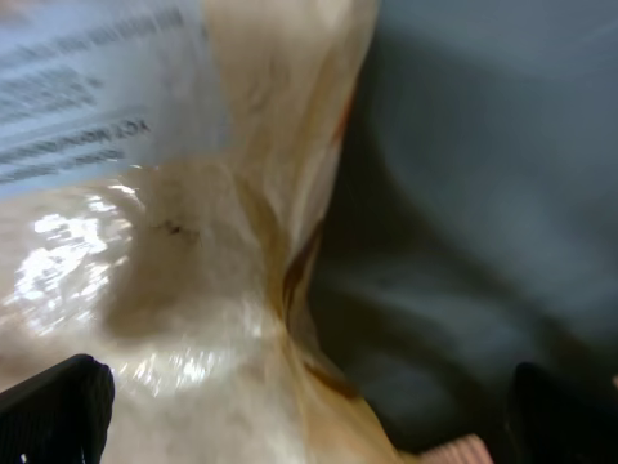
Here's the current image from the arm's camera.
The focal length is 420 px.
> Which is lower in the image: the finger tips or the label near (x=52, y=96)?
the finger tips
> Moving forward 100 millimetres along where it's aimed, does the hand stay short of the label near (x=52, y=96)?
no
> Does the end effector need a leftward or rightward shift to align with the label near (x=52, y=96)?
left
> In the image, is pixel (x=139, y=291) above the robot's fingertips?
yes
